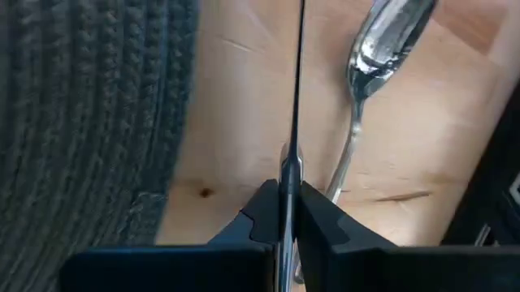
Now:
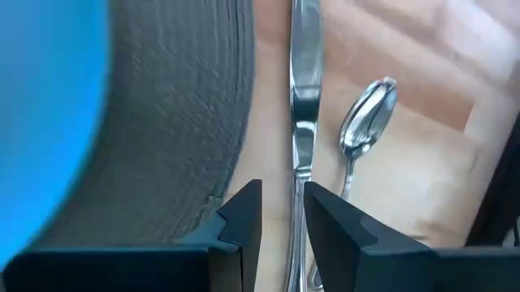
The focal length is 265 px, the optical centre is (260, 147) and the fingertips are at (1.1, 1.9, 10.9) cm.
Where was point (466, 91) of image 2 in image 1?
out of view
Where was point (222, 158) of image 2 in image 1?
[151, 122]
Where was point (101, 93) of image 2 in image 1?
out of view
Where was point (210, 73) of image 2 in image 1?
out of view
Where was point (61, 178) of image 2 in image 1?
out of view
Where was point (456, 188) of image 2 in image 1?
[467, 130]
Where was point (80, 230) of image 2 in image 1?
out of view
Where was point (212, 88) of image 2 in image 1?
out of view
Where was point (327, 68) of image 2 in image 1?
out of view
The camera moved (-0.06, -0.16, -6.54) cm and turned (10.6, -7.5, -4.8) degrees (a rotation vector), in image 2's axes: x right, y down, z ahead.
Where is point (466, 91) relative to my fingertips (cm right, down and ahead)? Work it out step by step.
In image 1: out of view, so can't triangulate
Estimated depth ≈ 20.6 cm
Right of the camera ≈ 16.3 cm
Down from the camera ≈ -4.4 cm
Offset = (right, down, depth) - fingertips = (16.3, -4.4, 20.6) - (1.1, 1.9, 10.9) = (15.2, -6.3, 9.7) cm
Is that point where the fingertips would close? no
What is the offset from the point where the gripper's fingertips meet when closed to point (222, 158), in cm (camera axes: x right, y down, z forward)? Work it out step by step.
In image 1: (151, 122)
Lens distortion: small
With the camera's turn undone = (151, 122) rotated by (-10.6, 7.5, 4.8) degrees = (190, 164)
Shift in x = 190 - 222 = -32 px
Pixels from centre = 190 - 260 = -70 px
Depth = (focal length * move right - pixels from centre * move ahead) / shift = (265 * (-0.06) - (-70) * (-6.54)) / (-32) = (-15.9 - 457.8) / (-32) = -473.7 / (-32) = 14.8 cm
Right of the camera = (x - centre x) * depth / focal length = (222 - 260) * 14.8 / 265 = -2.1 cm
Down from the camera = (y - centre y) * depth / focal length = (158 - 147) * 14.8 / 265 = 0.6 cm
Offset = (right, down, depth) - fingertips = (-2.1, 0.6, 14.8) - (1.1, 1.9, 10.9) = (-3.2, -1.3, 3.9) cm
Is that point where the fingertips would close? no
